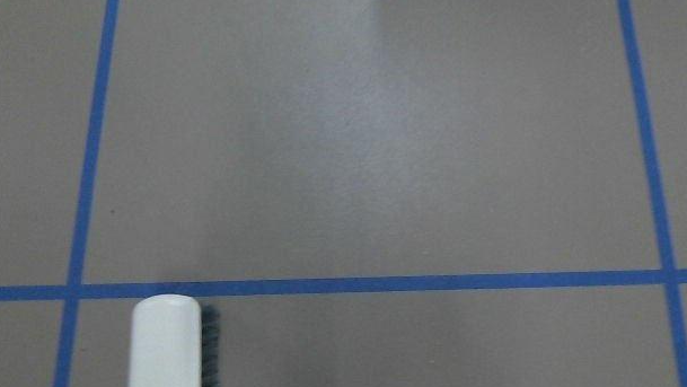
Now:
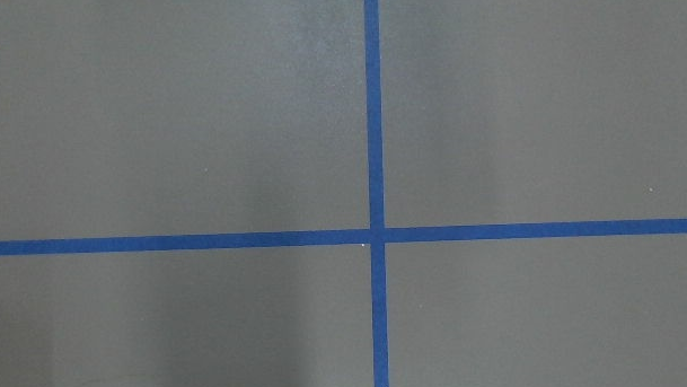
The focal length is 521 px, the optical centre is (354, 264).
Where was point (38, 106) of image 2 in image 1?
[326, 151]
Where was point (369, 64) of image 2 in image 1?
[641, 119]
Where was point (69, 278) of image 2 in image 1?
[357, 316]
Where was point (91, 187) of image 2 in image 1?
[379, 227]
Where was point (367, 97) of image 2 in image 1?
[643, 148]
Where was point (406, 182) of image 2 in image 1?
out of view
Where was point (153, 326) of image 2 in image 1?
[447, 367]
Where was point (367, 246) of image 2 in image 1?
[661, 287]
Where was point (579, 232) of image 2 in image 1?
out of view
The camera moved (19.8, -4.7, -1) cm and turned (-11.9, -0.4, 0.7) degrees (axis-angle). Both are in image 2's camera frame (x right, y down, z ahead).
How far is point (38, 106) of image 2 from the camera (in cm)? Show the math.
Match in image 1: (326, 151)
Lens distortion: small
Without the rotation = (326, 151) rotated by (11.9, 0.4, -0.7) degrees = (326, 31)
Disparity in x = 326 - 38 = 288 px
Pixels from centre = 326 - 354 = -28 px
Depth = (focal length * move right - pixels from centre * move ahead) / disparity = (521 * 19.8 - (-28) * (-1)) / 288 = (10315.8 - 28) / 288 = 10287.8 / 288 = 35.7 cm
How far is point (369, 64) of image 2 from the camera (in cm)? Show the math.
Match in image 1: (641, 119)
Lens distortion: small
Without the rotation = (641, 119) rotated by (11.9, 0.4, -0.7) degrees = (668, -12)
Disparity in x = 668 - 369 = 299 px
Pixels from centre = 668 - 354 = 314 px
Depth = (focal length * move right - pixels from centre * move ahead) / disparity = (521 * 19.8 - 314 * (-1)) / 299 = (10315.8 - (-314)) / 299 = 10629.8 / 299 = 35.6 cm
